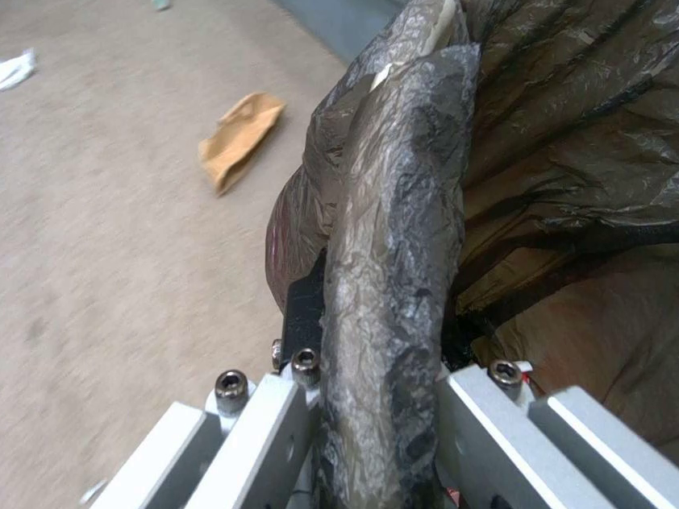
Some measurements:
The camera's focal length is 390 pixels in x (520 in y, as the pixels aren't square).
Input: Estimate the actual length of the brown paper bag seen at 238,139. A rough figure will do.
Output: 20 centimetres.
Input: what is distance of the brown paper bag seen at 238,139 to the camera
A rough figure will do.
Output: 72 centimetres.
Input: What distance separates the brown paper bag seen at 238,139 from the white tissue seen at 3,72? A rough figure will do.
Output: 73 centimetres.
